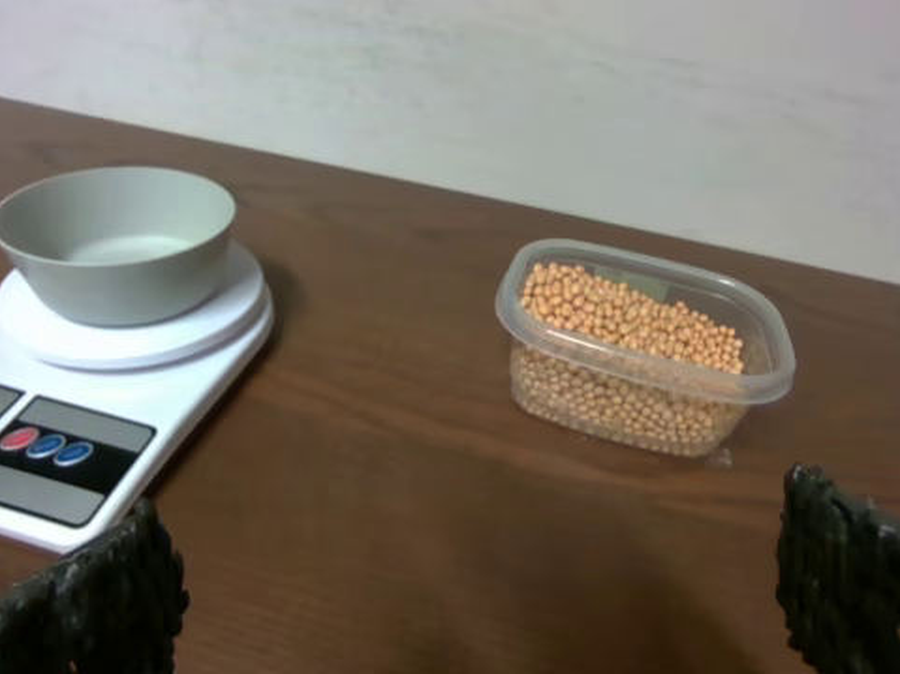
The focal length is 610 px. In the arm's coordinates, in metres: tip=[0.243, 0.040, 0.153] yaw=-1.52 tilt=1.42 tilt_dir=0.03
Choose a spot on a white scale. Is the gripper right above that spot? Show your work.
White scale: pixel (32, 413)
Going straight down, the gripper lands: below the image
Error right in the image: about -0.188 m
Error up in the image: about 0.160 m
Image right, in the arm's axes = (cos(yaw), sin(yaw)) = (cos(-1.52), sin(-1.52)) = (0.051, -0.999)
Image up, in the arm's axes = (-sin(yaw), cos(yaw)) = (0.999, 0.051)
Move = error right * image right + error up * image up = -0.188 * (0.051, -0.999) + 0.160 * (0.999, 0.051) = (0.150, 0.196) m
Target = tip + move = (0.243, 0.040) + (0.150, 0.196) = (0.393, 0.236) m
Length of the move = sqrt(0.150^2 + 0.196^2) = 0.247 m
Lined up (within 0.02 m)? 0.247 >= 0.02, so no
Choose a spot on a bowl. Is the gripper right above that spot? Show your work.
Bowl: pixel (111, 233)
Going straight down, the gripper lands: below the image
Error right in the image: about -0.207 m
Error up in the image: about 0.290 m
Image right, in the arm's axes = (cos(yaw), sin(yaw)) = (cos(-1.52), sin(-1.52)) = (0.051, -0.999)
Image up, in the arm's axes = (-sin(yaw), cos(yaw)) = (0.999, 0.051)
Move = error right * image right + error up * image up = -0.207 * (0.051, -0.999) + 0.290 * (0.999, 0.051) = (0.279, 0.222) m
Target = tip + move = (0.243, 0.040) + (0.279, 0.222) = (0.522, 0.262) m
Length of the move = sqrt(0.279^2 + 0.222^2) = 0.357 m
Lined up (within 0.02 m)? 0.357 >= 0.02, so no
